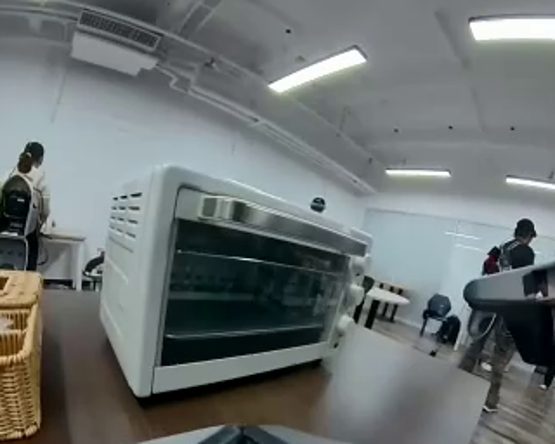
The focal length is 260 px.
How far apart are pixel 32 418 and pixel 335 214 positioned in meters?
6.418

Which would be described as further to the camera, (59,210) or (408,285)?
(408,285)

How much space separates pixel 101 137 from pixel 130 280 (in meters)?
3.641

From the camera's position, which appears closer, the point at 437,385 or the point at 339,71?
the point at 437,385

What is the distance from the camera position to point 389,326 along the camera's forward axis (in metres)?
4.460

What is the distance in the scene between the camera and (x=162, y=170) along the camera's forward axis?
23.2cm

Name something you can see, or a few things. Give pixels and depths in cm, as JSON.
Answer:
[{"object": "oven", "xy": [240, 285], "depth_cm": 32.0}]

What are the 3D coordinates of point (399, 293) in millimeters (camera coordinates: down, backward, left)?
(1467, -5504, -2747)

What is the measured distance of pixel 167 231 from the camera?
9.30 inches

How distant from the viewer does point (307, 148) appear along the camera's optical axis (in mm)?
4886

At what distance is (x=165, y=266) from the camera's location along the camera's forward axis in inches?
9.38

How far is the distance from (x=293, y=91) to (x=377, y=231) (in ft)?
12.071

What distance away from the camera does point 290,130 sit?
486.9 centimetres

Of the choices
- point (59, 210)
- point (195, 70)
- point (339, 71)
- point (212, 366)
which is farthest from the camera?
point (339, 71)

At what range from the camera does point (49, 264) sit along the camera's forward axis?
2.433 metres

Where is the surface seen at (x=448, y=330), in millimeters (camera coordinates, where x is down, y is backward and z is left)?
(1813, -4277, -3277)

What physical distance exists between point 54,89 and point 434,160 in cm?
709.5

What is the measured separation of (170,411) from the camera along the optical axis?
0.758 feet
